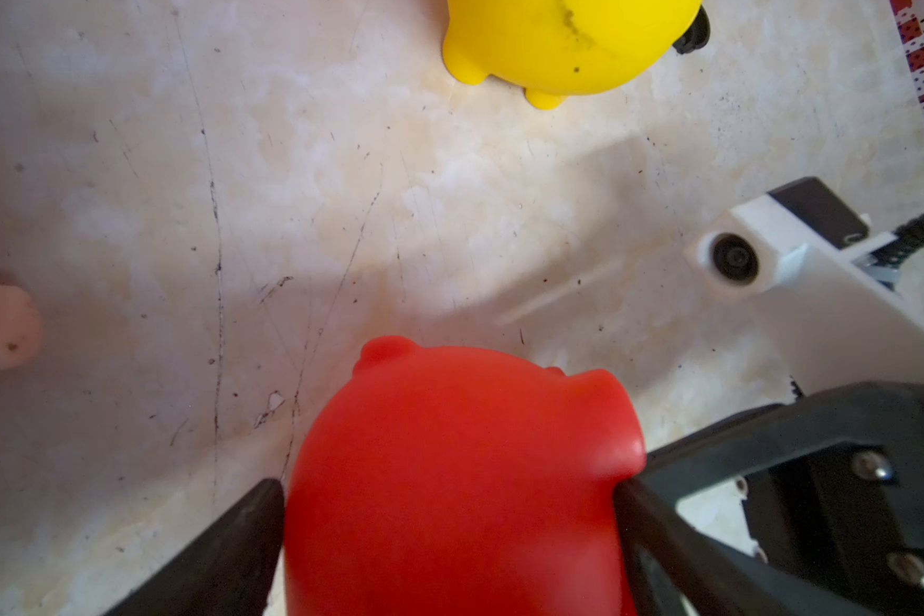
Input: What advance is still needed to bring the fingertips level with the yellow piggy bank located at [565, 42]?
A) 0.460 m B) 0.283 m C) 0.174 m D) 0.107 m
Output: D)
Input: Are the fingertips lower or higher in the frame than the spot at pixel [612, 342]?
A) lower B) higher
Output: A)
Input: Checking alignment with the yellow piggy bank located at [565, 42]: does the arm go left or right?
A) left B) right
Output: B)
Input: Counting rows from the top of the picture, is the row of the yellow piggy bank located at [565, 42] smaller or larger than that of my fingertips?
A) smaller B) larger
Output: A)
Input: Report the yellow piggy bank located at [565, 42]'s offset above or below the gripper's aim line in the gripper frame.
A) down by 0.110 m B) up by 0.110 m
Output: B)
